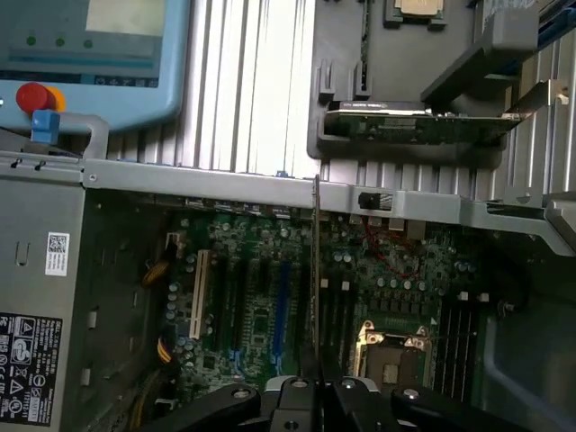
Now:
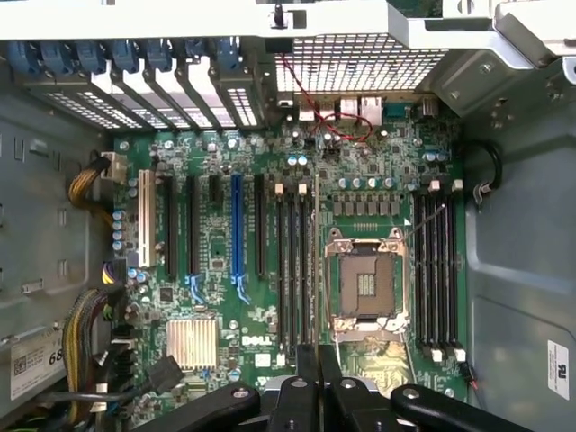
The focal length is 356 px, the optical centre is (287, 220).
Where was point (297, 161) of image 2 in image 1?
[342, 258]
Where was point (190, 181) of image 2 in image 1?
[243, 264]
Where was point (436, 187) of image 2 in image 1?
[465, 298]
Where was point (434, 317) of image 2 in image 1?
hidden
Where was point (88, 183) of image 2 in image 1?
[162, 273]
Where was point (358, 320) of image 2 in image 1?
hidden
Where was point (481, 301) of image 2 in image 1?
[491, 403]
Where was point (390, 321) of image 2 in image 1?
hidden
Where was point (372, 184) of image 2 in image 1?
[407, 287]
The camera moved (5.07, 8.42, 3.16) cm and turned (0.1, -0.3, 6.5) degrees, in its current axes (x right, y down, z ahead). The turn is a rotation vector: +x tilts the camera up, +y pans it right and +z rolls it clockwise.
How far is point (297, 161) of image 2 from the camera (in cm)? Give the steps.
Same point in image 1: (342, 258)
Lens distortion: small
Corrected for the turn = (342, 258) rotated by (-0.1, 0.3, -6.5) degrees = (348, 252)
Disparity in y = 252 - 161 = 91 px
Pixels from centre = 252 - 220 = 32 px
Depth = (focal length * move down - pixels from centre * move ahead) / disparity = (356 * 8.42 - 32 * 3.16) / 91 = (2997.52 - 101.12) / 91 = 2896.4 / 91 = 31.8 cm
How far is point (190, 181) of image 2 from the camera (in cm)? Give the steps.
Same point in image 1: (243, 264)
Lens distortion: small
Corrected for the turn = (243, 264) rotated by (-0.1, 0.3, -6.5) degrees = (250, 269)
Disparity in y = 269 - 181 = 88 px
Pixels from centre = 269 - 220 = 49 px
Depth = (focal length * move down - pixels from centre * move ahead) / disparity = (356 * 8.42 - 49 * 3.16) / 88 = (2997.52 - 154.84) / 88 = 2842.68 / 88 = 32.3 cm
